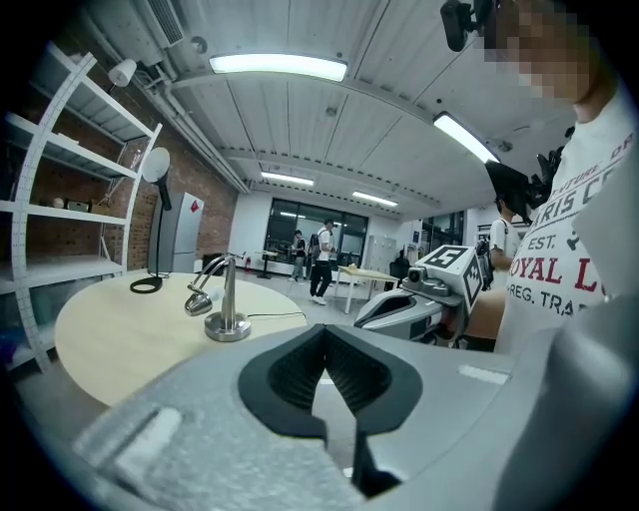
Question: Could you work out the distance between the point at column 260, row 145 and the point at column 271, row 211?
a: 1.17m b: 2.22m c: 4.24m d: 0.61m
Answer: b

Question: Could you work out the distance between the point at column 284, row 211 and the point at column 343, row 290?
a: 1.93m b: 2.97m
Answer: b

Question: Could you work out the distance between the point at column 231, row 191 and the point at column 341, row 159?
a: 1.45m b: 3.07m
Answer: b

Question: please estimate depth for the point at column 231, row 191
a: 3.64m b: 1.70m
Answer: a

